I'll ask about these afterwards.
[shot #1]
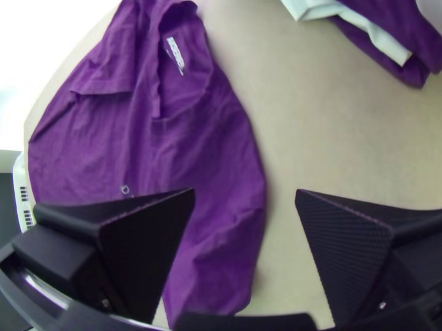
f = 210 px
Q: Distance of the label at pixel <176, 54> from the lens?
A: about 22.3 cm
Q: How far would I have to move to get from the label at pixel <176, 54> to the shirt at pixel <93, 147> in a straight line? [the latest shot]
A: about 20.8 cm
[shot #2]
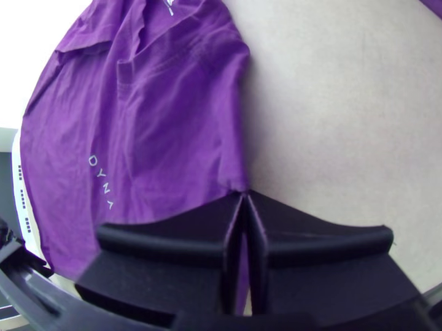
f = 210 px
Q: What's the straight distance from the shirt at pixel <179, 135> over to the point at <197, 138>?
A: about 1.4 cm
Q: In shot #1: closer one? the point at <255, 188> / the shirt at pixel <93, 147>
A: the point at <255, 188>
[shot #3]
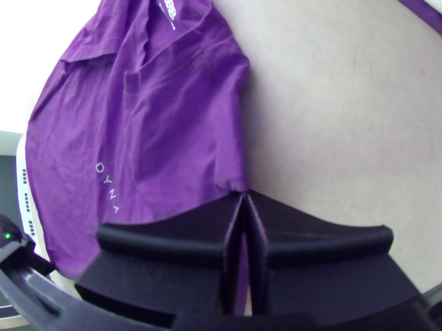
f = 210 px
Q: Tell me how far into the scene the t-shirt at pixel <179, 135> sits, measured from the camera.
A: about 14.4 cm
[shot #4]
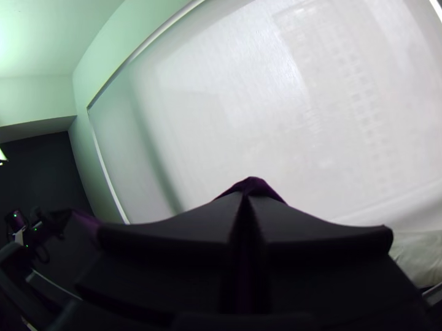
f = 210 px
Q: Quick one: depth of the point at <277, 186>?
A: about 73.0 cm
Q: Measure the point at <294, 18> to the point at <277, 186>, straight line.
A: about 58.4 cm
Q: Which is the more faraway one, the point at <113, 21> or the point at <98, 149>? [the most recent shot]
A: the point at <98, 149>
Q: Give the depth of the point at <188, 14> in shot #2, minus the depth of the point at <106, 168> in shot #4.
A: -110.0 cm
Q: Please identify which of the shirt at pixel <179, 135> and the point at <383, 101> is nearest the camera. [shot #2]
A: the point at <383, 101>
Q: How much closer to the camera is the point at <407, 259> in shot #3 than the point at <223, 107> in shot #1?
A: 10.5 cm
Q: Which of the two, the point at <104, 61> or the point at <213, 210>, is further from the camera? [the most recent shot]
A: the point at <104, 61>
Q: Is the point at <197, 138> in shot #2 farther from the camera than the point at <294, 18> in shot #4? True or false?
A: false
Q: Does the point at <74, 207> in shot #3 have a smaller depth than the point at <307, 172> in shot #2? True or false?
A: false
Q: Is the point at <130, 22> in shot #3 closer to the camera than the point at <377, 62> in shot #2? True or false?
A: false
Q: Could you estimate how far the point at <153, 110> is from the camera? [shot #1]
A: about 23.5 cm
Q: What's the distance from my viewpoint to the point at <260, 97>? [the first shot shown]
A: about 19.7 cm
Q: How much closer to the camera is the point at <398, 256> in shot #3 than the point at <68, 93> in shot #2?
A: 14.4 cm
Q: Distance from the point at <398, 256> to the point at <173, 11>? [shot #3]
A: about 26.4 cm
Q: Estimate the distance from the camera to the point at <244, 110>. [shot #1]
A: about 20.4 cm
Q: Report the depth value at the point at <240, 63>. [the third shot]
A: about 12.6 cm
